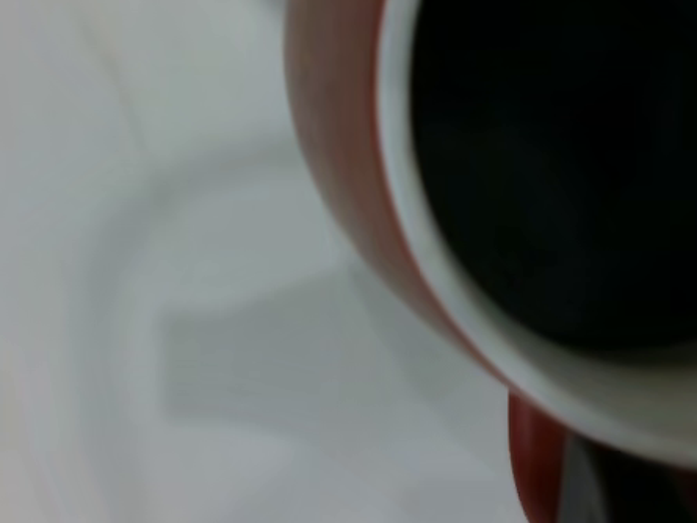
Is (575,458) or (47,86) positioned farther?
(47,86)

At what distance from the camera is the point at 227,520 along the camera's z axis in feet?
0.69

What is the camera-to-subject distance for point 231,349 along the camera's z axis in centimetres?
19.9

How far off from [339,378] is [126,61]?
3.08 inches

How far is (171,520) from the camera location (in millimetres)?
208

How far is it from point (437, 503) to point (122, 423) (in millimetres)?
71

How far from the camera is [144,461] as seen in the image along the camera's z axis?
0.669ft

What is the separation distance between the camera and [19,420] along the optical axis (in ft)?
0.65

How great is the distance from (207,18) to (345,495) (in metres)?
0.10

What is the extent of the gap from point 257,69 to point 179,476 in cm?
8.8

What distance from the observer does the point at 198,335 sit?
0.20m

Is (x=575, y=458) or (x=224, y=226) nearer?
(x=575, y=458)

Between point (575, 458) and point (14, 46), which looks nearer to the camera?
point (575, 458)

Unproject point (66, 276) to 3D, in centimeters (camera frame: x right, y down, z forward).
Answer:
(-5.7, 0.3, 19.2)

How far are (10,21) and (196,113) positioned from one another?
0.04m

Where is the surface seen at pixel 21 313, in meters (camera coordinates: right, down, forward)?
(-0.067, 0.011, 0.193)

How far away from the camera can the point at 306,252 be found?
0.638 ft

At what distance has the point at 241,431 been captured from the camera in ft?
0.67

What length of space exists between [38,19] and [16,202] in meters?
0.04

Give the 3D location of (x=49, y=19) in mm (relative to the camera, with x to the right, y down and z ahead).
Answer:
(-57, -46, 179)

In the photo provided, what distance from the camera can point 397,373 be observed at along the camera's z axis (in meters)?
0.20
